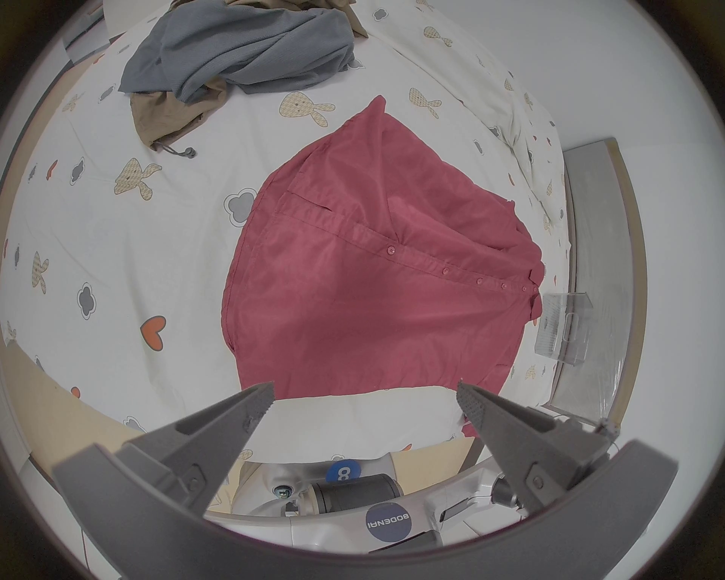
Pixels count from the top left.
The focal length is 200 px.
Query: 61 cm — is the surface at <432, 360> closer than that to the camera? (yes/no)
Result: yes
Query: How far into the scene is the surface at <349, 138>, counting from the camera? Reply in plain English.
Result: Somewhere near 22.2 cm.
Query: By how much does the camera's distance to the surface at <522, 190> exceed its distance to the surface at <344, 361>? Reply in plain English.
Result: 20.3 cm.
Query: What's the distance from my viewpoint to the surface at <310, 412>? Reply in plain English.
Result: It's 24.0 cm away.
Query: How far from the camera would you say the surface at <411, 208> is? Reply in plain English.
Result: Looks like 27.3 cm.
